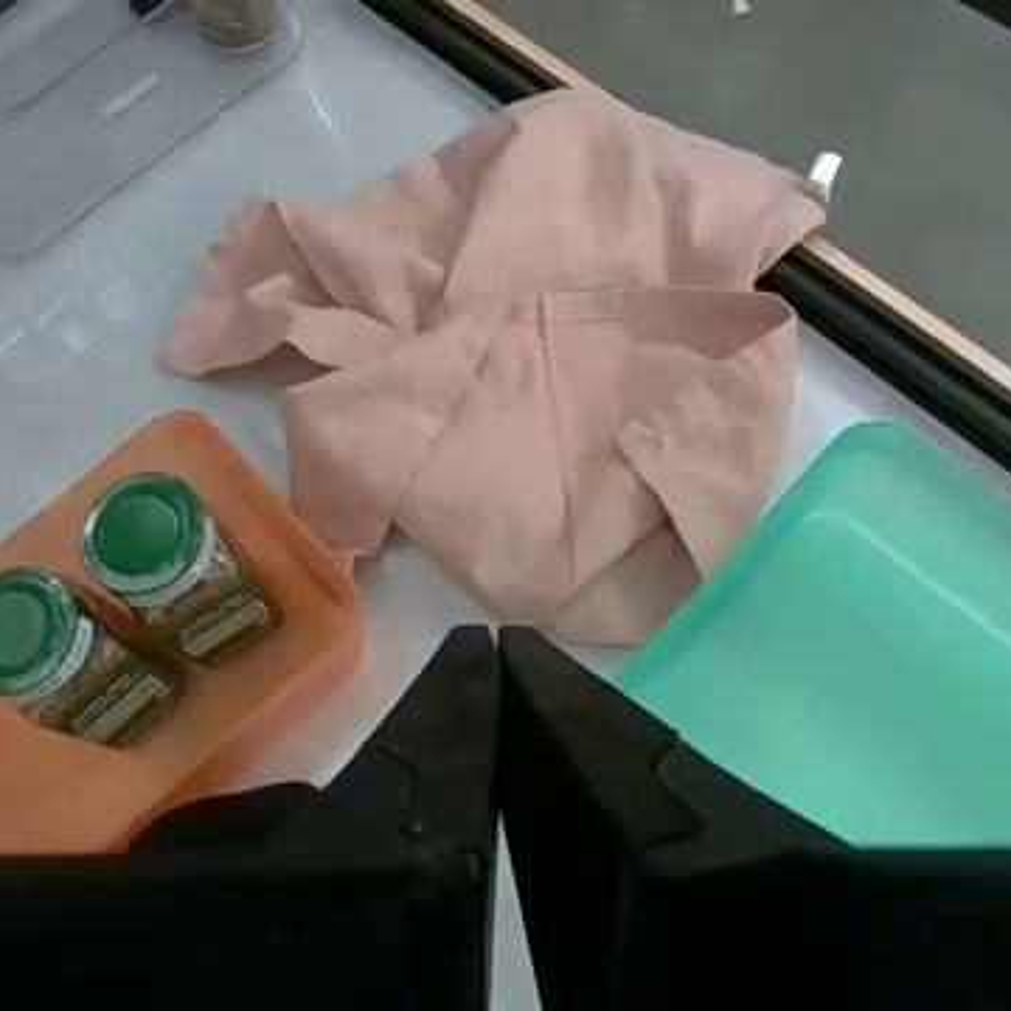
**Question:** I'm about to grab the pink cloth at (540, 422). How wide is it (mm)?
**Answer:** Roughly 287 mm

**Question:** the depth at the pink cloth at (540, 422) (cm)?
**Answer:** Roughly 41 cm

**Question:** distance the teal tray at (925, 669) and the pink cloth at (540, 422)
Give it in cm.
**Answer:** Roughly 19 cm

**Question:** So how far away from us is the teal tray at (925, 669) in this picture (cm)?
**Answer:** Roughly 37 cm

